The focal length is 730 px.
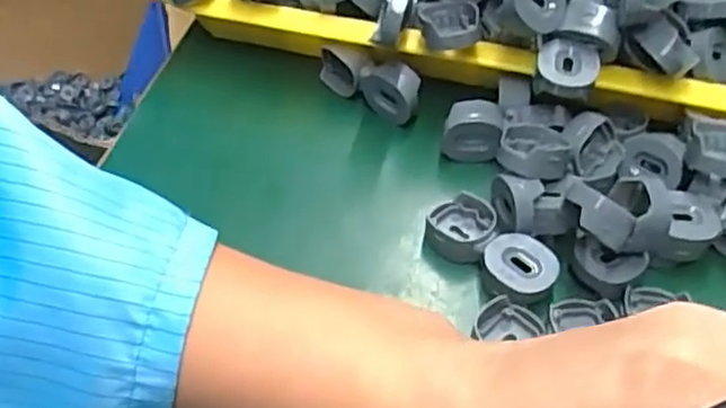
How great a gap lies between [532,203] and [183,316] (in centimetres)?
14.5

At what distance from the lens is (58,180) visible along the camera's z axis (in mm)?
217

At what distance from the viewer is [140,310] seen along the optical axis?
0.671 ft

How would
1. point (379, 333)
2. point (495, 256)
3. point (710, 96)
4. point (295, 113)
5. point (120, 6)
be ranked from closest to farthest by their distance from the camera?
point (379, 333) < point (495, 256) < point (710, 96) < point (295, 113) < point (120, 6)

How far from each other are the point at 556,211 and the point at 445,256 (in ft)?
0.153

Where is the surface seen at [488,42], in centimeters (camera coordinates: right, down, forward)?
(5.7, -7.3, 32.9)

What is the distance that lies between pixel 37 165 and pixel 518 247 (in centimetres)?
17.0

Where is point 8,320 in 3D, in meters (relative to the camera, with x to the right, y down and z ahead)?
(-0.100, 0.033, 0.206)

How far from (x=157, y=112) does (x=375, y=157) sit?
4.35 inches

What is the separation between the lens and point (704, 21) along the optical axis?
31.0cm

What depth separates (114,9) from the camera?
125.2 centimetres

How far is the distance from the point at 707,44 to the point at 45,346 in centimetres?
28.3

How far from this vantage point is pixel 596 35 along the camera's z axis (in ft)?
0.979

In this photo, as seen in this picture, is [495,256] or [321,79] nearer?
[495,256]

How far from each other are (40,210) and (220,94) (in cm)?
16.5

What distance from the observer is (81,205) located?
21.6 cm

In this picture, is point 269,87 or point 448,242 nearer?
point 448,242

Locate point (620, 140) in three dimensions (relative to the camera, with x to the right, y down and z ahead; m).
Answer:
(0.110, -0.027, 0.313)

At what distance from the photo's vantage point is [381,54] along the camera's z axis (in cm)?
33.4

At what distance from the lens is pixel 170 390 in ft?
0.674

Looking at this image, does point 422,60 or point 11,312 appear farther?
point 422,60

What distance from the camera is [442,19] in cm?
33.0

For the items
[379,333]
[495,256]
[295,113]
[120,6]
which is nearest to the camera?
[379,333]
